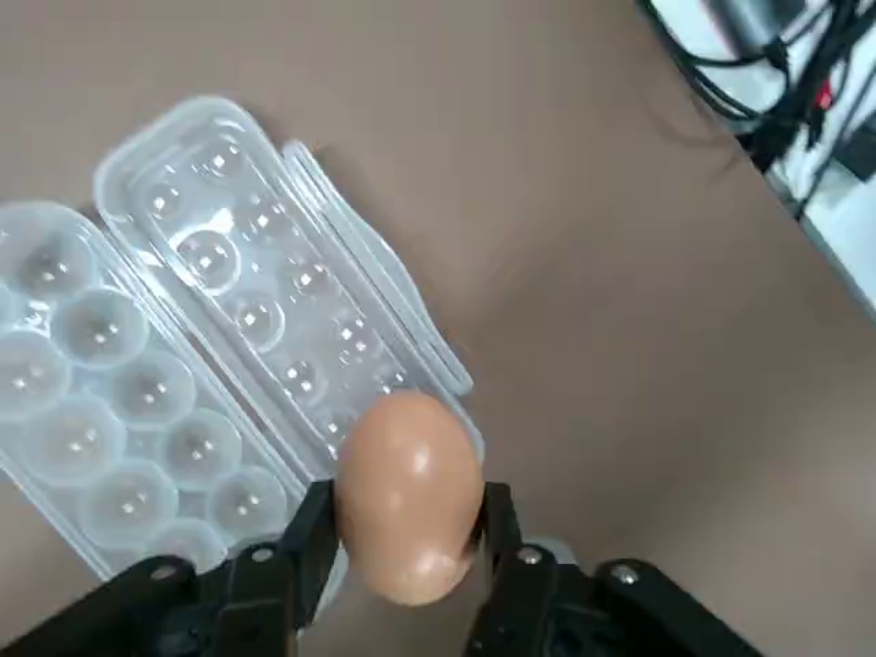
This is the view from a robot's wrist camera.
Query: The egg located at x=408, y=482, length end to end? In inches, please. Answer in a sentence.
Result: Based on the photo, the length of the egg located at x=408, y=482 is estimated at 2.3 in.
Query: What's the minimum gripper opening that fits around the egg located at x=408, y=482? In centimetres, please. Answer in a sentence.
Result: The egg located at x=408, y=482 is roughly 3.9 cm across.
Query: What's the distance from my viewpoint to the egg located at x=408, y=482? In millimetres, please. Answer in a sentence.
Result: Measured from the camera, the egg located at x=408, y=482 is 136 mm away.
